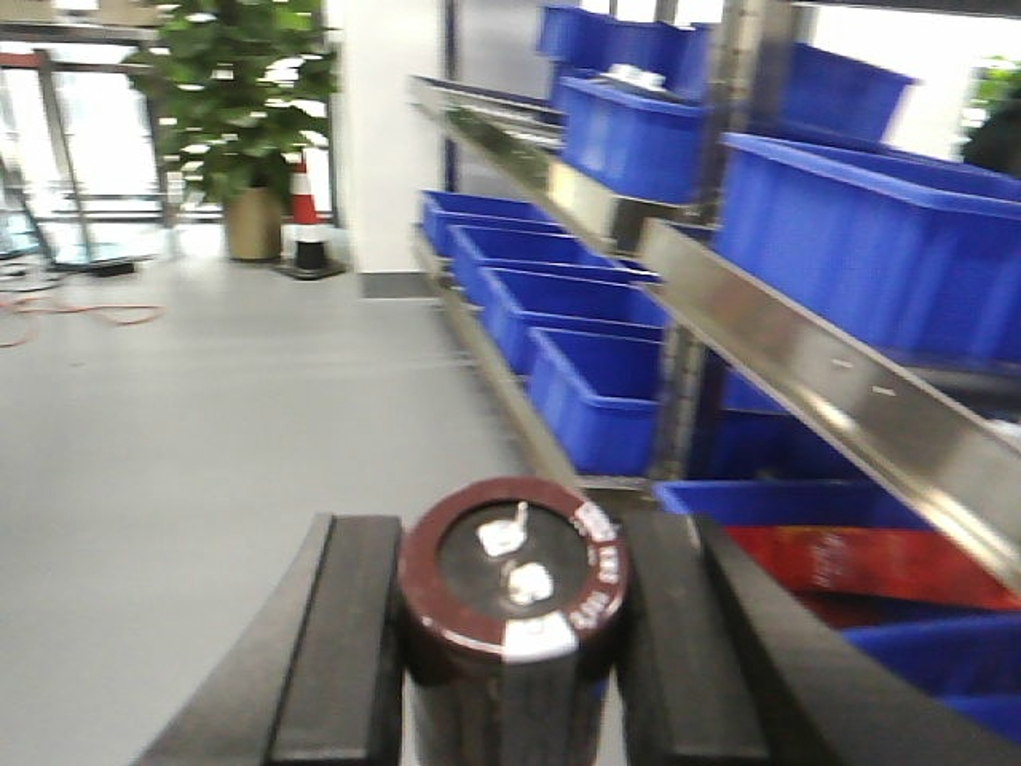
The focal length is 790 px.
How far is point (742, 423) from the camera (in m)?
1.523
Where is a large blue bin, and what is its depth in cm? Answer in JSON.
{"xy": [594, 418], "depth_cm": 147.9}
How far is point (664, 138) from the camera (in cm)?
128.5
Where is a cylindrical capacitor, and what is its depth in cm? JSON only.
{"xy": [512, 573], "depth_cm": 10.3}
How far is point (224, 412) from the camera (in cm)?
228.1
